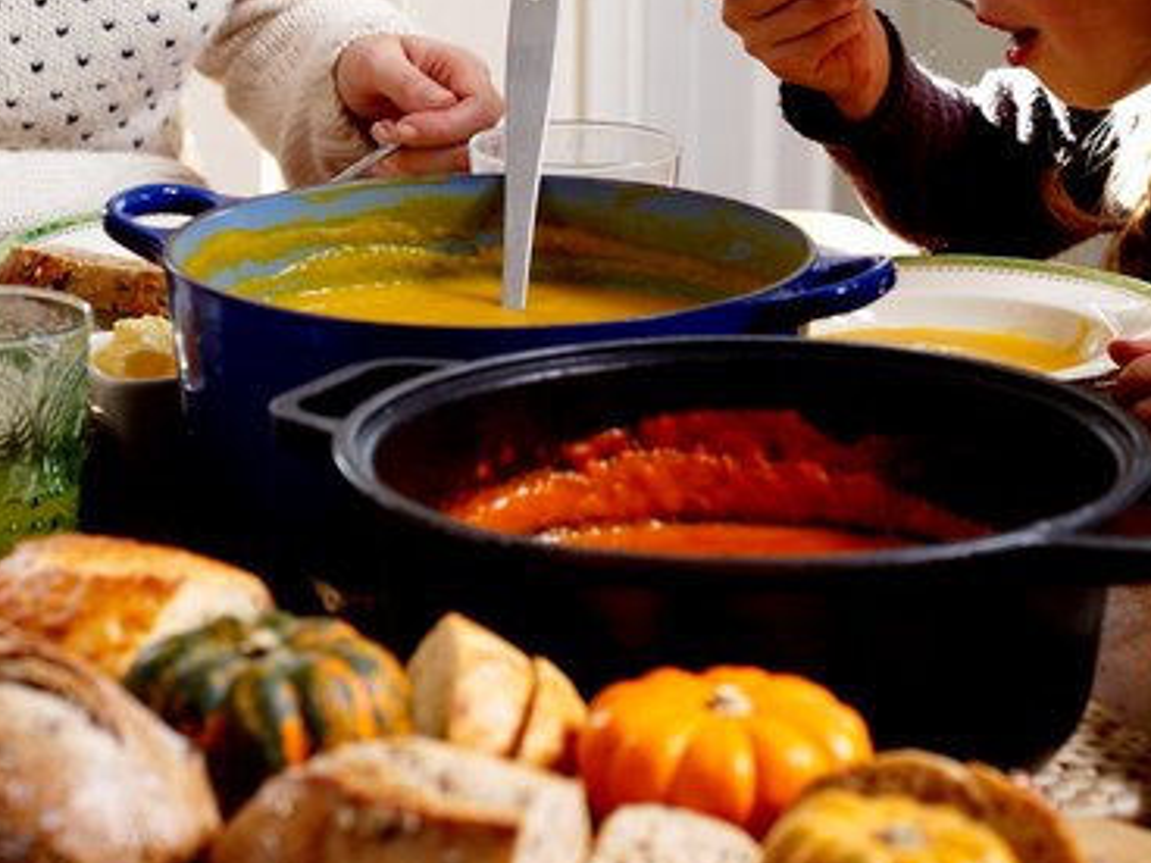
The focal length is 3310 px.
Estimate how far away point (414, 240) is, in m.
1.339
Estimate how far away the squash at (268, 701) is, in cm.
96.0
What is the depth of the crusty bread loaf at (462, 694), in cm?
95.7
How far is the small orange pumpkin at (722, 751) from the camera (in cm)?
93.6
